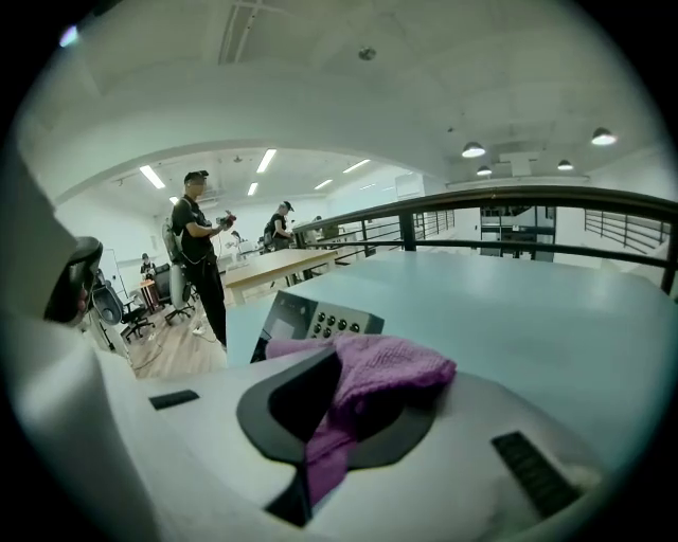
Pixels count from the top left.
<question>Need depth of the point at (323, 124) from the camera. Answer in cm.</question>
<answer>192.6 centimetres</answer>
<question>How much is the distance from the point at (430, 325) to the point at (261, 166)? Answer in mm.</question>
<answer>4728 millimetres</answer>
